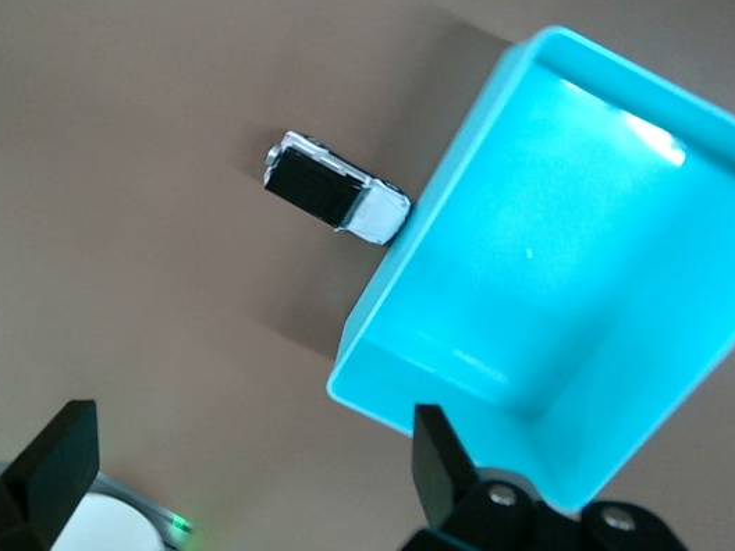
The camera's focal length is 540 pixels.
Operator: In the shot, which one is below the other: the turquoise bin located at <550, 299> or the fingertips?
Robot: the fingertips
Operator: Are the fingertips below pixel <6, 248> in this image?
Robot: yes
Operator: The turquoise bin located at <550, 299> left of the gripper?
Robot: no
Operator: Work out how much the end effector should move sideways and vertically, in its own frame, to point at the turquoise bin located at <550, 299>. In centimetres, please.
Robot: 25.1 cm to the right and 5.4 cm down
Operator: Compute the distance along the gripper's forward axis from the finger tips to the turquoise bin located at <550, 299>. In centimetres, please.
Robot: ~32.8 cm
